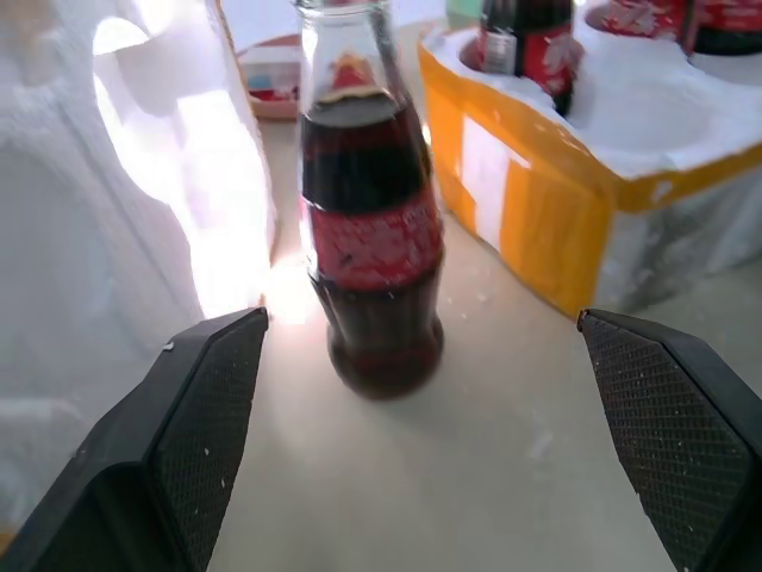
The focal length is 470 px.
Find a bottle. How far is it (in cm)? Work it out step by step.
Position in the image: (372, 223)
Opposite edges: (302, 200), (434, 197)
Apparent size = √((434 − 302)² + (200 − 197)²) = 132 px
Real size ≈ 4.9 cm
Depth = focal length × real size ÷ apparent size = 470 × 4.9 ÷ 132 = 17.4 cm
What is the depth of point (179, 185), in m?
0.207
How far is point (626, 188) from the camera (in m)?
0.179
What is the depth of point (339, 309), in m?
0.199
